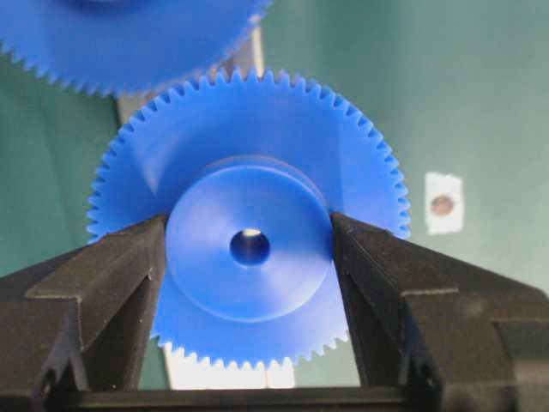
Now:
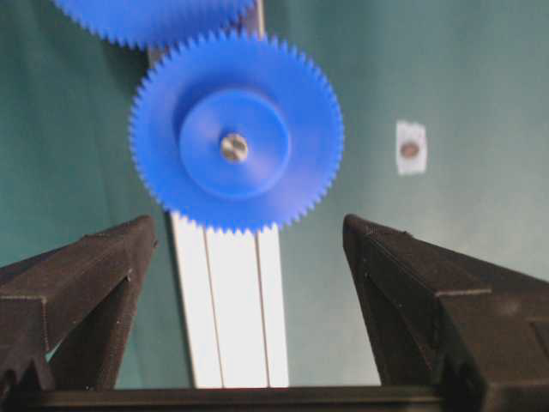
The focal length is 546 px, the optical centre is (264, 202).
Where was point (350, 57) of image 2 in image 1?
[371, 98]
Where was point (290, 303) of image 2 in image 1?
[299, 382]
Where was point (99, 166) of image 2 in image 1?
[67, 229]
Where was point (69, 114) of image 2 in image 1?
[29, 169]
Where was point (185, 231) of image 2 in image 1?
hidden
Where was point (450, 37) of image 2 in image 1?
[493, 72]
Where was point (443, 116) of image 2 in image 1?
[482, 165]
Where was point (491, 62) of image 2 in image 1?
[541, 101]
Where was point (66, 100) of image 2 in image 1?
[25, 153]
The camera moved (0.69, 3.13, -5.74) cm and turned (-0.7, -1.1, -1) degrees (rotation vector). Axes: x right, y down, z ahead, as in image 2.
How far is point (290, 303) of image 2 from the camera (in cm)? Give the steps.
Match in image 1: (299, 382)
Lens distortion: small
Corrected for the turn = (299, 382) rotated by (0.7, 1.1, 1) degrees = (306, 376)
Disparity in y = 376 - 303 = 73 px
Pixels from centre = 376 - 202 = 174 px
Depth = (focal length × move down - pixels from centre × move ahead) / disparity = (546 × 3.13 - 174 × (-5.74)) / 73 = (1708.98 - (-998.76)) / 73 = 2707.74 / 73 = 37.1 cm
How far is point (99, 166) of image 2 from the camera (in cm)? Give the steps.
Match in image 1: (67, 229)
Lens distortion: small
Corrected for the turn = (67, 229) rotated by (0.7, 1.1, 1) degrees = (78, 219)
Disparity in y = 219 - 166 = 53 px
Pixels from centre = 219 - 202 = 17 px
Depth = (focal length × move down - pixels from centre × move ahead) / disparity = (546 × 3.13 - 17 × (-5.74)) / 53 = (1708.98 - (-97.58)) / 53 = 1806.56 / 53 = 34.1 cm
